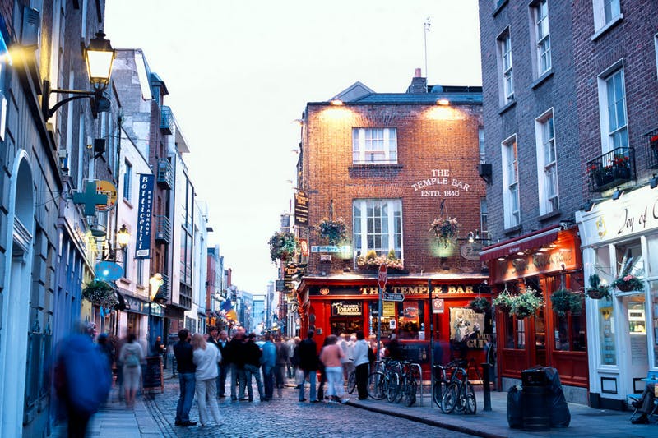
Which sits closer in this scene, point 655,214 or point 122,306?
point 655,214

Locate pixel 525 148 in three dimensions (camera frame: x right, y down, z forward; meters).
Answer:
(5.12, -1.84, 20.06)

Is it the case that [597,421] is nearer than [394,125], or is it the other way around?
[597,421]

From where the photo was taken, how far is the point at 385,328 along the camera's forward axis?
31109 mm

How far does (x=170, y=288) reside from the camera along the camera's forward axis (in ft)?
160

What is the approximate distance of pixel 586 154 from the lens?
658 inches

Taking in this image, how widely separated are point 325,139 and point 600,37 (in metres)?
16.7

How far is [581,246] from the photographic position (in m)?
17.0

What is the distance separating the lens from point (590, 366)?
1661cm

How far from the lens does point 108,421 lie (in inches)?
617

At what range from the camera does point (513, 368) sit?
2100 cm

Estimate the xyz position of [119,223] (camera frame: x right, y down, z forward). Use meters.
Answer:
(-8.59, 0.17, 31.66)

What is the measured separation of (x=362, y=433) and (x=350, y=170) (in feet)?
64.6

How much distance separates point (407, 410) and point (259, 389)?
5602mm

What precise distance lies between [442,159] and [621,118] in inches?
654

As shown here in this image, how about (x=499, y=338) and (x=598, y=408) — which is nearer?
(x=598, y=408)

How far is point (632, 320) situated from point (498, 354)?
7078 mm

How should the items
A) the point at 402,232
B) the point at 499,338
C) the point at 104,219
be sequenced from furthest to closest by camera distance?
the point at 402,232 → the point at 104,219 → the point at 499,338

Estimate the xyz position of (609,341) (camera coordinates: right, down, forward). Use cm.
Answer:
(583, 255, 1608)

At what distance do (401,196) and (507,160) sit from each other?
34.2ft

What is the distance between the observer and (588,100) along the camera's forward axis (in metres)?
16.7

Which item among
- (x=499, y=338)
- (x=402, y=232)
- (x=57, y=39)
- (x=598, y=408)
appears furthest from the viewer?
(x=402, y=232)

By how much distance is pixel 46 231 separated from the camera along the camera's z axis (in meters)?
11.4
